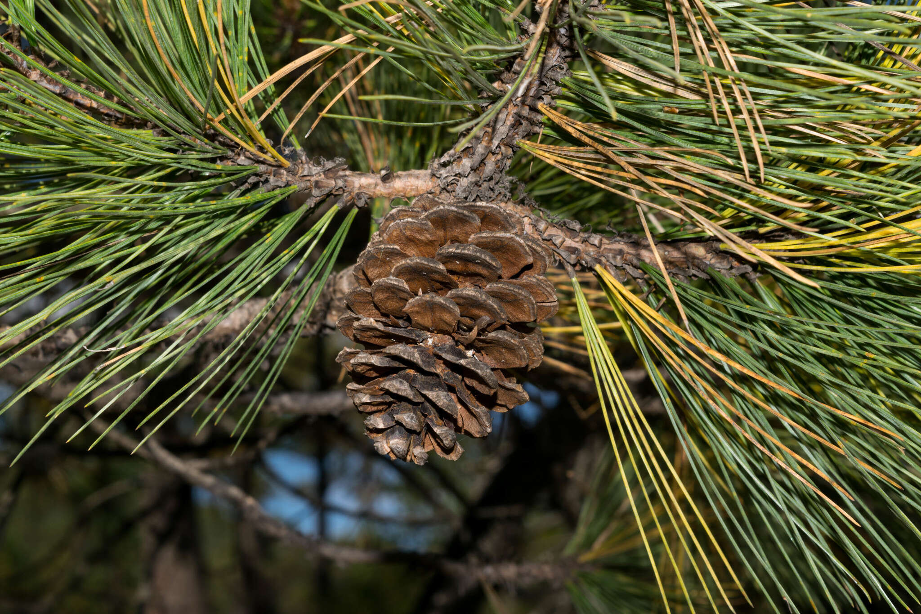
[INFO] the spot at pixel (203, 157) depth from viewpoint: 0.237 m
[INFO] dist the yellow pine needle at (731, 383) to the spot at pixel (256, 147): 0.187 m
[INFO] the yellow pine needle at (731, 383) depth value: 0.231 m
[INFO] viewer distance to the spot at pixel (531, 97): 0.231 m
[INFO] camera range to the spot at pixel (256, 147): 0.252 m
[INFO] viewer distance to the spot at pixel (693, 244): 0.257 m
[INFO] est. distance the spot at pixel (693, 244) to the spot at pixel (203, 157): 0.179 m
